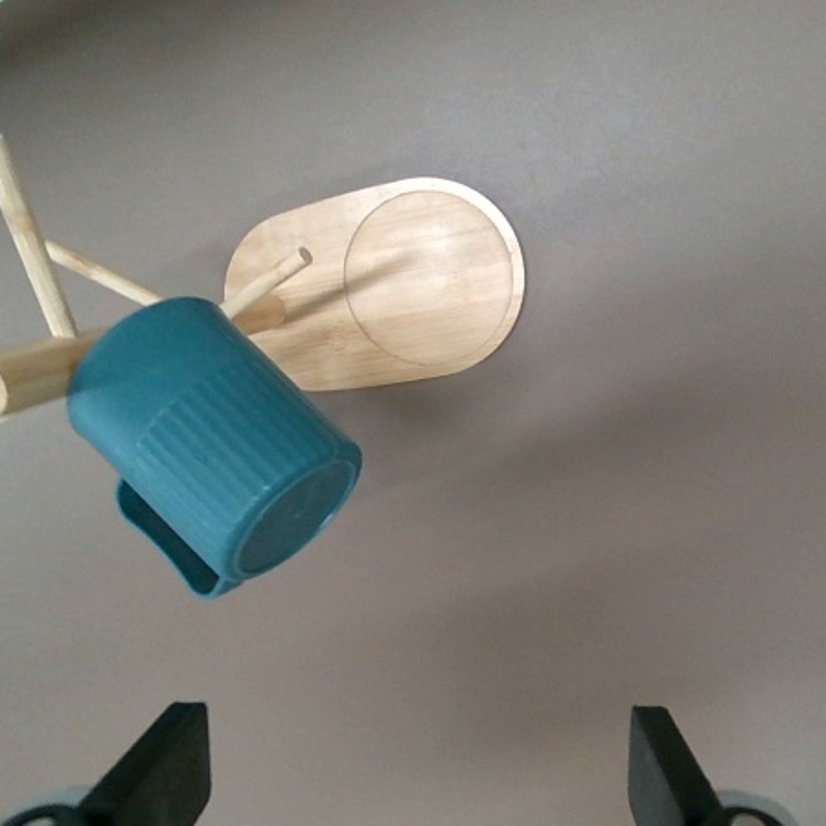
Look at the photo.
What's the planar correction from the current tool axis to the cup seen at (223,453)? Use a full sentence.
Relative to where the gripper currently aims, the cup seen at (223,453) lies 8 cm left and 5 cm up.
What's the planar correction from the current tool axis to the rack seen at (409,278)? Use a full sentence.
Relative to where the gripper currently aims, the rack seen at (409,278) lies 3 cm left and 15 cm up.
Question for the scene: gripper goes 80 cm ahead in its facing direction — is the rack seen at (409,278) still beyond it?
no
